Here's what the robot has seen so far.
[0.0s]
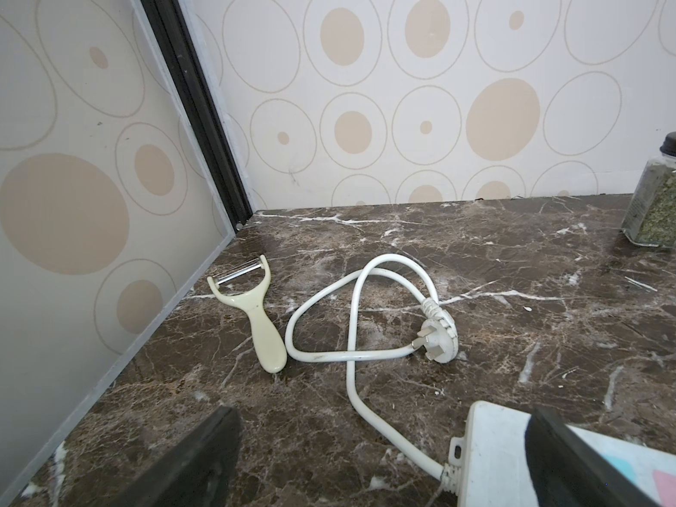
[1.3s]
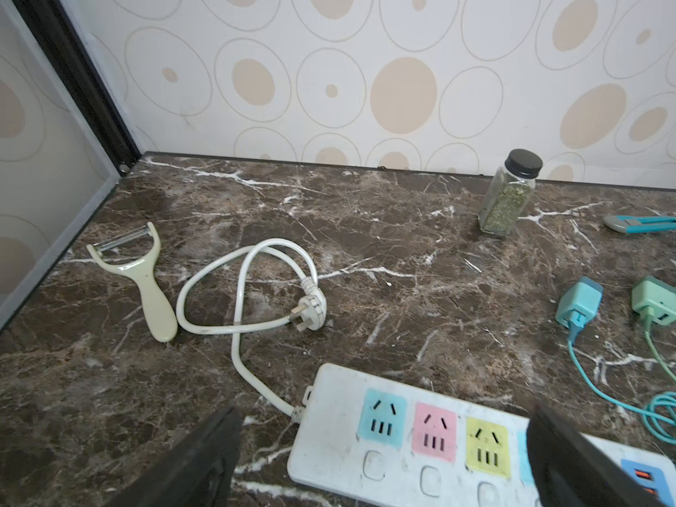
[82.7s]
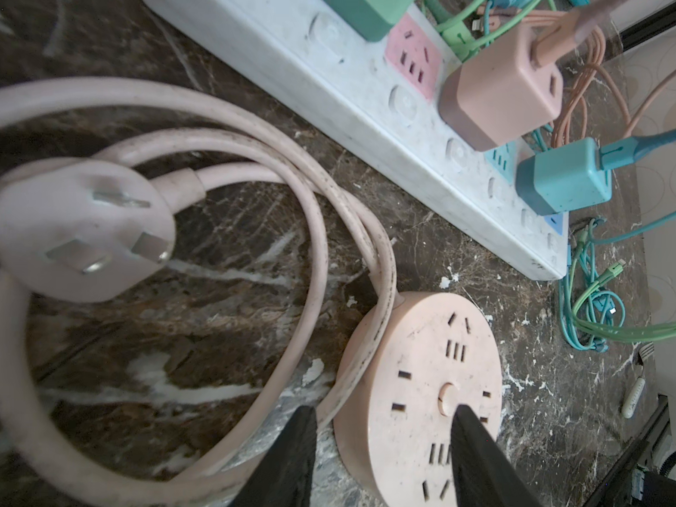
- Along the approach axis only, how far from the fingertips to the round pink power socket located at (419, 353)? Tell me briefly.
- 1.6 in or so.
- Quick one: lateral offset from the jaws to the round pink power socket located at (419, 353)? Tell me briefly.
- Roughly 0.7 in right for the round pink power socket located at (419, 353).
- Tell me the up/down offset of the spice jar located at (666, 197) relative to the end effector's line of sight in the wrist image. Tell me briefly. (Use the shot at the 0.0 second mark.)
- That's 0.3 in up, gripper frame.
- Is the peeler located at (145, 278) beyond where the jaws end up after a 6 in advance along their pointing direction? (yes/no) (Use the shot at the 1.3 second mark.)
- yes
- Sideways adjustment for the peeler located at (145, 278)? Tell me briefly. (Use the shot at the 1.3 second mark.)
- Something like 9.6 in left.
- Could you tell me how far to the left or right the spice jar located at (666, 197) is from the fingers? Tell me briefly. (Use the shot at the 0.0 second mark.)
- Close to 11.4 in right.
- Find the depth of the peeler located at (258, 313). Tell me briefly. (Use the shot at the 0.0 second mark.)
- 11.1 in, roughly.
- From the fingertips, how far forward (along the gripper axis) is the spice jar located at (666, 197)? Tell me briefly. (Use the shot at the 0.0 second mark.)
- Approx. 8.7 in.
